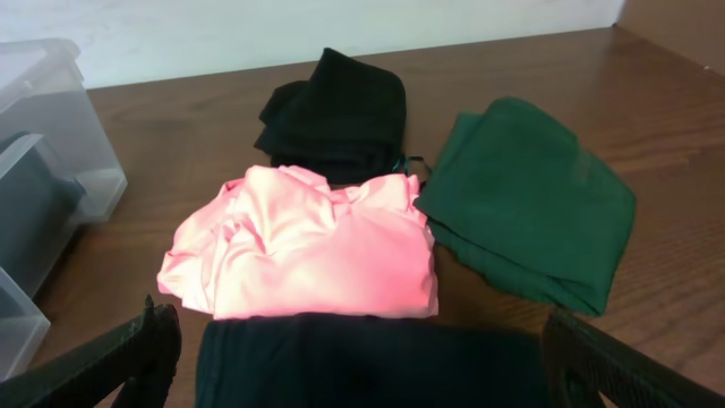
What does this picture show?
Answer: It shows a gripper's view of pink, green and dark cloths on a brown wooden surface, with clear plastic containers at the left.
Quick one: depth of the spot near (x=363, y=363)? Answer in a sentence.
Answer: I'd say 20.0 cm.
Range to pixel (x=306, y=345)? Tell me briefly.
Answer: 20.5 cm or so.
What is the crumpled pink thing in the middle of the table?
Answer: A piece of pink fabric
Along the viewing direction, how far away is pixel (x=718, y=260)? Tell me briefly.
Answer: Looks like 26.7 cm.
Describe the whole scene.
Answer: Several pieces of cloth lie on a brown wooden surface, including a crumpled pink one, a green one, and dark ones behind and in front of the pink one. Clear plastic containers stand at the left edge, and a pale wall is in the background. Dark gripper fingers reach in from the lower left and lower right corners.
